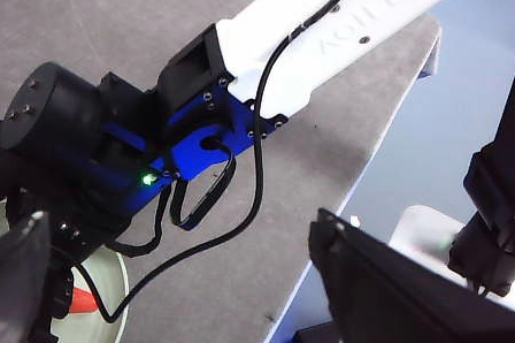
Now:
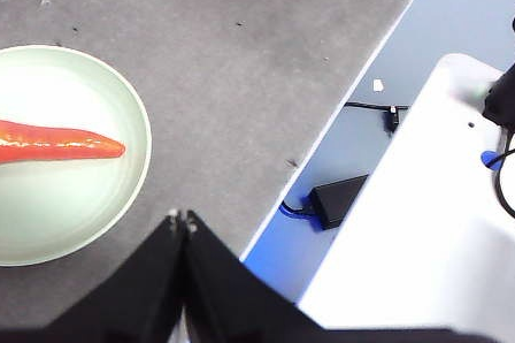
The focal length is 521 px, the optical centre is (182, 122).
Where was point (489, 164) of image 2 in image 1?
hidden
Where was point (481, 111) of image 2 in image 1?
[446, 263]
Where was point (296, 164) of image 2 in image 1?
[272, 318]
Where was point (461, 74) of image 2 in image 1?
[425, 225]
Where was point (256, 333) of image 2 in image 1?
on the gripper
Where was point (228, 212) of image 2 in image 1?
out of view
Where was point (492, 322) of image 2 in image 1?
out of view
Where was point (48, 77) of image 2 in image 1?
hidden
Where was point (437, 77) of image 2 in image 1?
[402, 229]
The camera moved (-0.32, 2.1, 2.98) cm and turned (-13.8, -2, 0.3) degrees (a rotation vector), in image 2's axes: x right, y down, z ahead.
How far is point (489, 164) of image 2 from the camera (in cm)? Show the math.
In image 1: hidden, so can't triangulate
Depth ≈ 44.9 cm
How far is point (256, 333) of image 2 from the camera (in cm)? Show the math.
In image 1: it moves with the camera, so can't triangulate
Depth ≈ 5.9 cm
